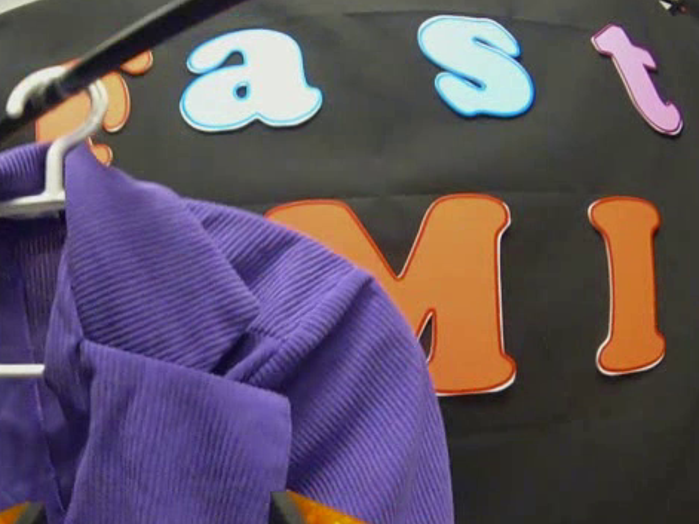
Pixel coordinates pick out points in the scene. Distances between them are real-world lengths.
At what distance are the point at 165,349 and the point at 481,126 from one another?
27.42 inches

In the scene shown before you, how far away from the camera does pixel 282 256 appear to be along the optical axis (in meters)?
0.261

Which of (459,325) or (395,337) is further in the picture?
(459,325)

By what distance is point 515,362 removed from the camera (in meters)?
0.648

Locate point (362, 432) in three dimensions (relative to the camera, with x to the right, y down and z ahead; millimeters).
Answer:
(13, 101, 244)

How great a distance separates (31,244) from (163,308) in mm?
99

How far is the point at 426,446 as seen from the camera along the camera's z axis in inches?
10.02

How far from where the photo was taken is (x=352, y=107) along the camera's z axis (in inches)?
29.72

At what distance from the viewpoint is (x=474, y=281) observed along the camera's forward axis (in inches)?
26.63

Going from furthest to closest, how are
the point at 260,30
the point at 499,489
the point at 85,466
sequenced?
the point at 260,30, the point at 499,489, the point at 85,466

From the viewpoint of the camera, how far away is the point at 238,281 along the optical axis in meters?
0.233

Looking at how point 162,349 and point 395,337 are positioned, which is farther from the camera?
point 395,337

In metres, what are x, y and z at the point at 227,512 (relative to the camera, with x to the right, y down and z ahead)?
(-0.047, 0.133, 0.189)

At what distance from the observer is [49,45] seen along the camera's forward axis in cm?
82.3

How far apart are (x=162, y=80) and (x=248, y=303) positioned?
0.740m

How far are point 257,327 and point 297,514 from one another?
0.117 m

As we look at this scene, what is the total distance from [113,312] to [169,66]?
2.548ft

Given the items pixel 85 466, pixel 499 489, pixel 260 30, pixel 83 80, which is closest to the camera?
pixel 85 466

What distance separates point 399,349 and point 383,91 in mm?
627

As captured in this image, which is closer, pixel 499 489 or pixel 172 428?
pixel 172 428

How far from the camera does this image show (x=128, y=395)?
185mm

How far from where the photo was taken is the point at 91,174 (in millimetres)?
214

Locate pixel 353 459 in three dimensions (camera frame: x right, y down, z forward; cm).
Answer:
(1.0, 11.7, 23.8)
